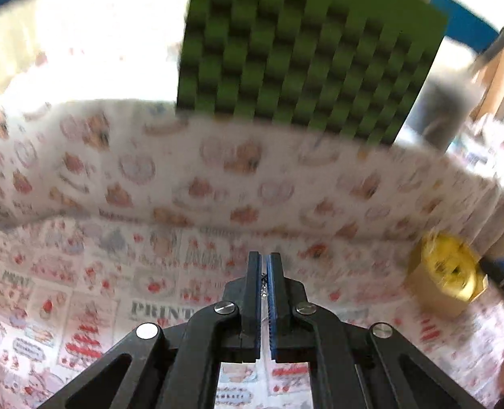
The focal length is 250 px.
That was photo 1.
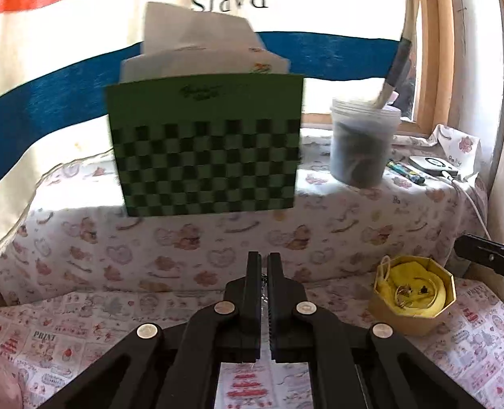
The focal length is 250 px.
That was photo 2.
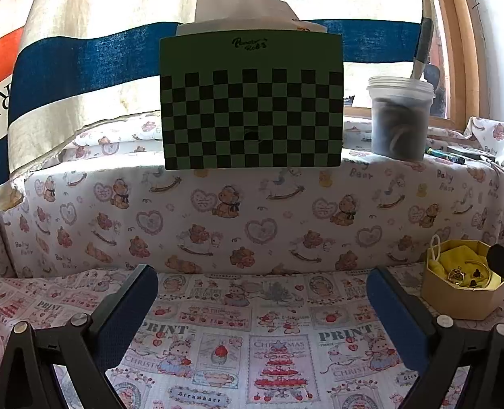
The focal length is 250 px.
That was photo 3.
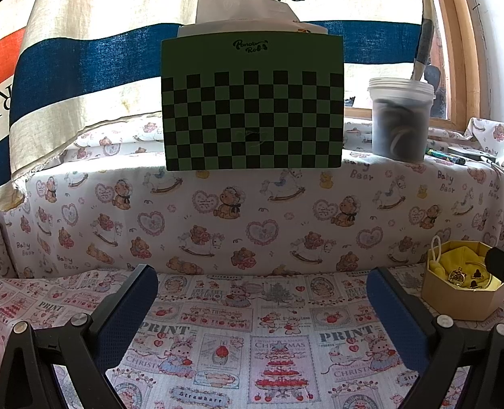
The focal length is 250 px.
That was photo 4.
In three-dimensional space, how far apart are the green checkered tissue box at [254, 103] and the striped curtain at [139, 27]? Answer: ~165mm.
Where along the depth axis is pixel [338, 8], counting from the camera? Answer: ~232mm.
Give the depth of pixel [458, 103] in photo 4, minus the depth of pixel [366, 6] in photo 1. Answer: 250mm.
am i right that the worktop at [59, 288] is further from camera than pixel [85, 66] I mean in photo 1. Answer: No.
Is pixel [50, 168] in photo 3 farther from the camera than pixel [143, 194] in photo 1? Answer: Yes.
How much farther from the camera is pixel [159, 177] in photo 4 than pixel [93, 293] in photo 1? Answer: 82mm.
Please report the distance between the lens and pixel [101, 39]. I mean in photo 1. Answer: ~197mm.
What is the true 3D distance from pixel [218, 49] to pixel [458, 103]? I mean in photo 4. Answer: ~495mm.
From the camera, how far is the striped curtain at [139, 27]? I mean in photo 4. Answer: ~201mm.
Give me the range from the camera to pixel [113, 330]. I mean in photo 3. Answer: ~66mm.
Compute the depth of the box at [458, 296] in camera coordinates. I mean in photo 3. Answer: ~170mm.
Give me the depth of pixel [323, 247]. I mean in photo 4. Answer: ~287mm.
